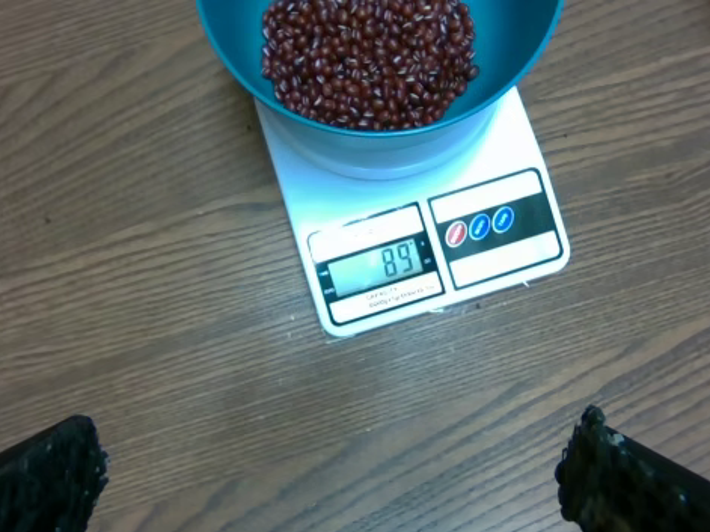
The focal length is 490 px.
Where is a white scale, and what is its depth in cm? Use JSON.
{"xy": [422, 240], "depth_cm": 28.3}
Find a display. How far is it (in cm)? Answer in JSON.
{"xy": [389, 262], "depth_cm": 28.3}
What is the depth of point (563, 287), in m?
0.297
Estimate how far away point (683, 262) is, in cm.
29.8
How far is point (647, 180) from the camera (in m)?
0.305
